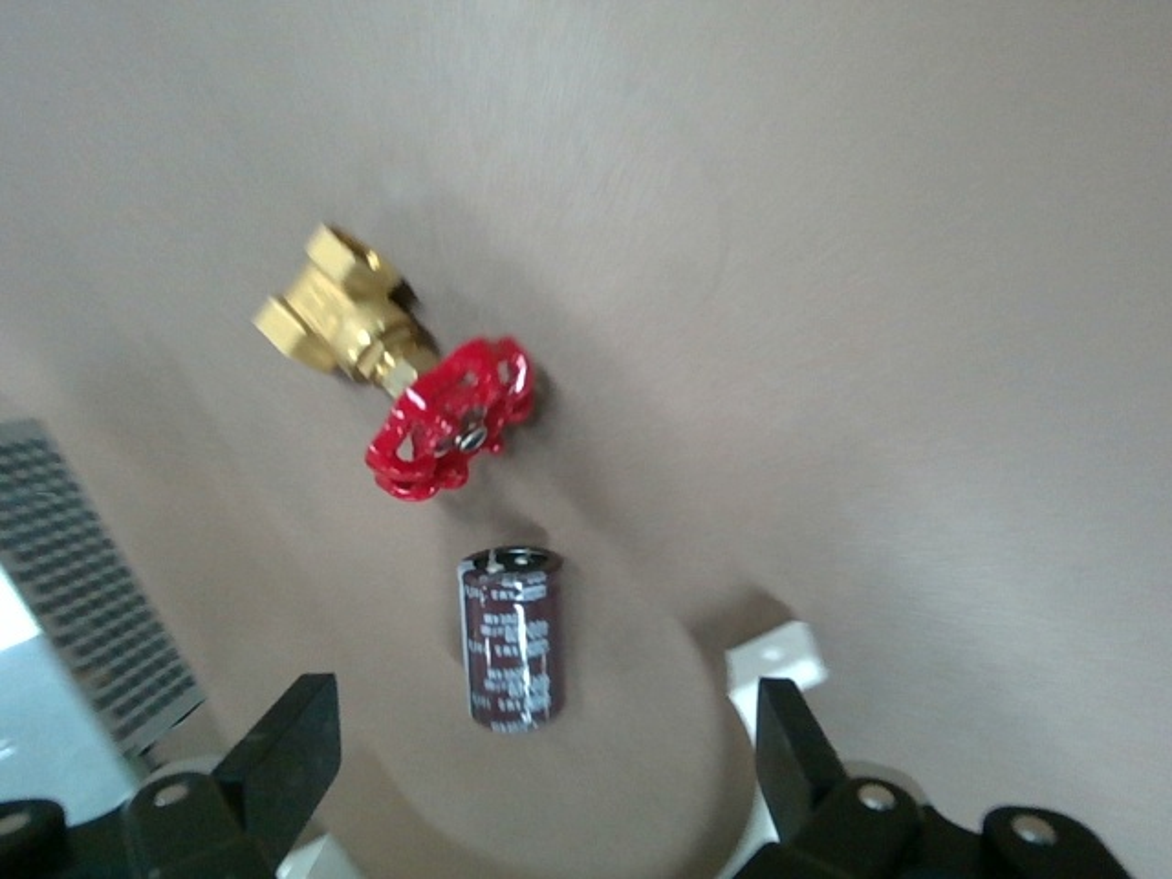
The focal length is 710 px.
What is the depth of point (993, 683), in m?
0.22
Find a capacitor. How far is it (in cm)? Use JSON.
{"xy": [510, 636], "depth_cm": 19.7}
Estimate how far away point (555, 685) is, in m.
0.21
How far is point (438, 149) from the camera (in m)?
0.20
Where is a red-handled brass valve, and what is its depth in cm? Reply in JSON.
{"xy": [412, 378], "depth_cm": 18.4}
